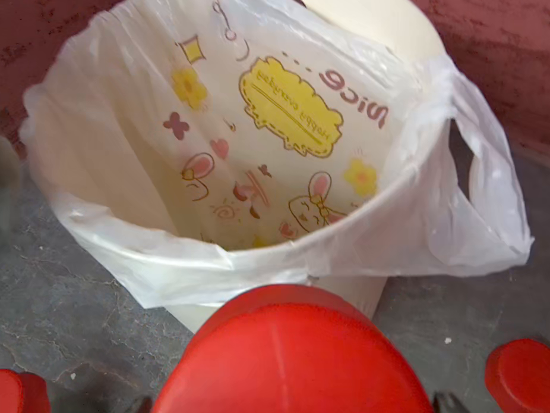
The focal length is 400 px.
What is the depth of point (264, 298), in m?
0.093
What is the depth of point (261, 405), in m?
0.078
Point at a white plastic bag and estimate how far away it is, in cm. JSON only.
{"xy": [225, 121], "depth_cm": 37.1}
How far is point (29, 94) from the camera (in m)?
0.259
